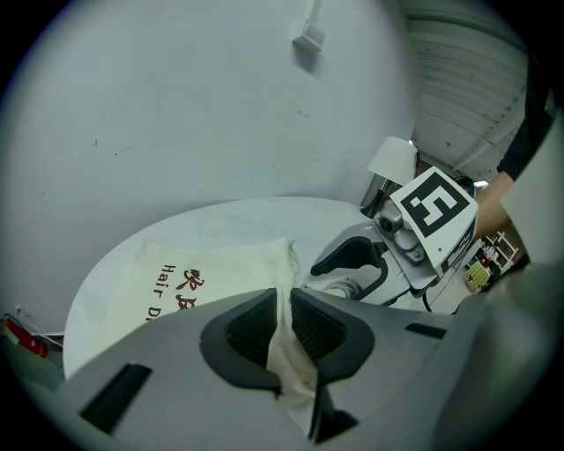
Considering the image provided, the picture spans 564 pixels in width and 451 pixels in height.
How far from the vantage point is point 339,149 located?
0.558 meters

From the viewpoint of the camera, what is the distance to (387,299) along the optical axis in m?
0.101

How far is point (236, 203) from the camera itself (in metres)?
0.416

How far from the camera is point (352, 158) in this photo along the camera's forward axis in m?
0.661

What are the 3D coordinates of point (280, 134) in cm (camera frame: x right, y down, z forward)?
(-0.3, -29.5, 37.8)

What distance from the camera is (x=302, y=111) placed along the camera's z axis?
0.362 meters

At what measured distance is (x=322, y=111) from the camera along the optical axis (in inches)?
15.43

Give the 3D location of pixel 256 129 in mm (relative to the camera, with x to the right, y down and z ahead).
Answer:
(-73, -279, 330)

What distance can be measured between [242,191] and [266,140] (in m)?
0.181

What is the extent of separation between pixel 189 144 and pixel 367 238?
1.366 ft

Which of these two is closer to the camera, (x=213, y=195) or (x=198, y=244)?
(x=198, y=244)

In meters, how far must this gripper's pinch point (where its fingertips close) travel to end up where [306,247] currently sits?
0.212

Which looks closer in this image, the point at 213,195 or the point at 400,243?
the point at 400,243

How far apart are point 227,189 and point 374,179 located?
1152mm

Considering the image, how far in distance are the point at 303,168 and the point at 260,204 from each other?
242 mm

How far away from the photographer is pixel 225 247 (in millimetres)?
262

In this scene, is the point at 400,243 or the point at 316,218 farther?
the point at 316,218

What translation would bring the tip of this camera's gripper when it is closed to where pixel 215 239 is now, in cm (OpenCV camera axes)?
(-15.4, -2.3, 16.5)

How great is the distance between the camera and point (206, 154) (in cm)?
29.9

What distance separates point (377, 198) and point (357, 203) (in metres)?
0.568

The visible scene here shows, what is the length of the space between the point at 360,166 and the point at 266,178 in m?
0.691

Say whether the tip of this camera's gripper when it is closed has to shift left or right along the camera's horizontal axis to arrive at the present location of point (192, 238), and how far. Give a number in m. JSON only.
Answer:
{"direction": "left", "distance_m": 0.203}

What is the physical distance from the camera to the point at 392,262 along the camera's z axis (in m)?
0.118

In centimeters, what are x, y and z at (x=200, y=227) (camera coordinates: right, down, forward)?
(-19.6, 0.5, 29.3)

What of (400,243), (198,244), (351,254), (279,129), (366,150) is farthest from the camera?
(366,150)

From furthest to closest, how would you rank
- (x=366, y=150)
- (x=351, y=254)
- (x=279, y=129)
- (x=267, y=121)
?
(x=366, y=150), (x=279, y=129), (x=267, y=121), (x=351, y=254)
